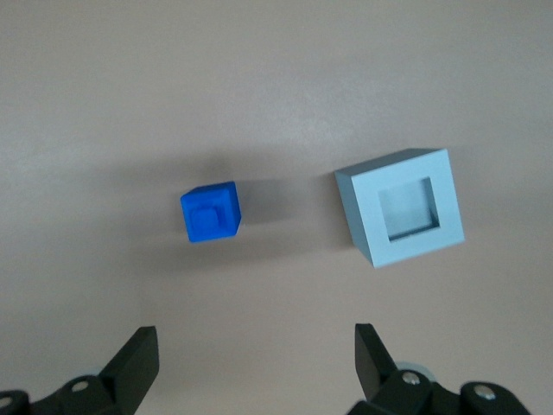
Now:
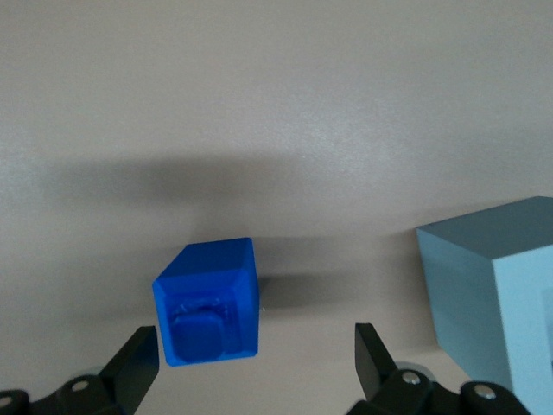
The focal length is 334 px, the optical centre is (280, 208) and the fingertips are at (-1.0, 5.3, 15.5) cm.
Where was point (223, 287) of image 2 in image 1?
[216, 197]
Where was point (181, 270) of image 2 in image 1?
[194, 192]
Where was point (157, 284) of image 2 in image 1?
[182, 199]
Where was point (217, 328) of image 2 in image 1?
[214, 218]
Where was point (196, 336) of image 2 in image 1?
[203, 222]
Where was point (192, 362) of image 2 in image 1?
[202, 239]
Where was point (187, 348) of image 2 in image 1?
[200, 228]
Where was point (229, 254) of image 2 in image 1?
[220, 185]
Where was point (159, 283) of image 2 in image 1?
[183, 198]
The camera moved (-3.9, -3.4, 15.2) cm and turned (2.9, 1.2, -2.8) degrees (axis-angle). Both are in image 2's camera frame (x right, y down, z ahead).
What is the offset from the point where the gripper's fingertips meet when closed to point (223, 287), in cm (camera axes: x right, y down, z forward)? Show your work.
In image 1: (216, 197)
Lens distortion: small
Corrected for the turn = (216, 197) rotated by (-2.9, -1.2, 2.8) degrees = (209, 211)
Disparity in y = 211 - 287 = -76 px
Pixels from centre = 211 - 208 = 3 px
Depth = (focal length · move down - pixels from centre · move ahead) / disparity = (334 · (-3.4) - 3 · 15.2) / (-76) = (-1135.6 - 45.6) / (-76) = -1181.2 / (-76) = 15.5 cm
Right of the camera = (x - centre x) · depth / focal length = (223 - 280) · 15.5 / 334 = -2.6 cm
Down from the camera = (y - centre y) · depth / focal length = (287 - 208) · 15.5 / 334 = 3.7 cm
Offset = (right, down, depth) - fingertips = (-2.6, 3.7, 15.5) - (-1.0, 5.3, 15.5) = (-1.6, -1.6, 0.0) cm
Would the fingertips close on that exact spot? maybe
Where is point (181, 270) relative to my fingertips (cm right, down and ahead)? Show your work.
In image 1: (194, 192)
Lens distortion: small
Corrected for the turn = (194, 192) rotated by (-2.9, -1.2, 2.8) degrees = (187, 204)
Disparity in y = 204 - 270 = -66 px
Pixels from centre = 204 - 208 = -4 px
Depth = (focal length · move down - pixels from centre · move ahead) / disparity = (334 · (-3.4) - (-4) · 15.2) / (-66) = (-1135.6 - (-60.8)) / (-66) = -1074.8 / (-66) = 16.3 cm
Right of the camera = (x - centre x) · depth / focal length = (181 - 280) · 16.3 / 334 = -4.8 cm
Down from the camera = (y - centre y) · depth / focal length = (270 - 208) · 16.3 / 334 = 3.0 cm
Offset = (right, down, depth) - fingertips = (-4.8, 3.0, 16.3) - (-1.0, 5.3, 15.5) = (-3.8, -2.3, 0.8) cm
Would the fingertips close on that exact spot? no
